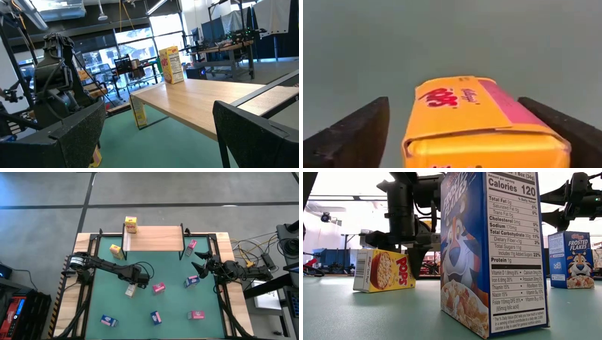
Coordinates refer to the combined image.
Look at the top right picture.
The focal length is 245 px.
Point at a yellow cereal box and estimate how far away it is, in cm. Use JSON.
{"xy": [481, 141], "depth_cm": 6.3}
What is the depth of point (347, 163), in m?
0.066
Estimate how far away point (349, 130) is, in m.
0.072
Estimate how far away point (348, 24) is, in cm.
13.0
